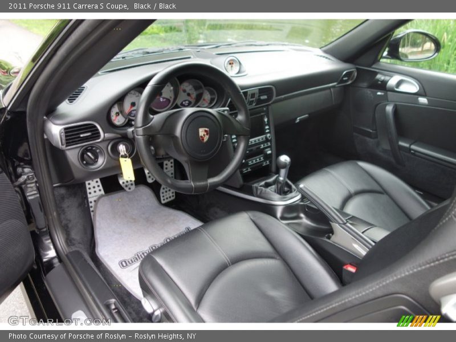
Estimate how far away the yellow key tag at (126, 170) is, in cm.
158.2
